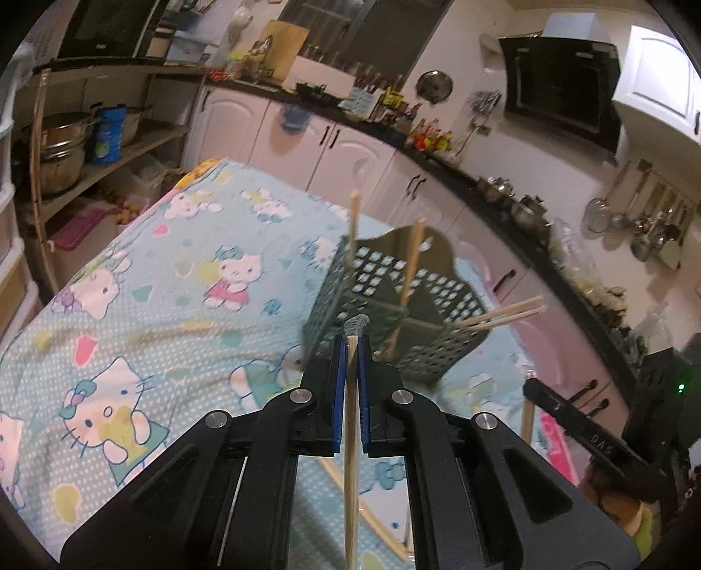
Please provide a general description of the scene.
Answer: The photo shows a kitchen in which a table with a patterned cloth stands before a dark countertop and pale cabinets. A perforated container holding thin sticks rests on the table, and a black two-fingered gripper holds another stick in the foreground. Various utensils, pots and bottles are arranged along the counter and walls.
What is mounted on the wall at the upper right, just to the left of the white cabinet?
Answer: It is a black range hood.
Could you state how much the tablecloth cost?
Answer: The price of the tablecloth cannot be determined from the photo.
what depth is the point at pixel [390, 307] at
Answer: 0.23 m
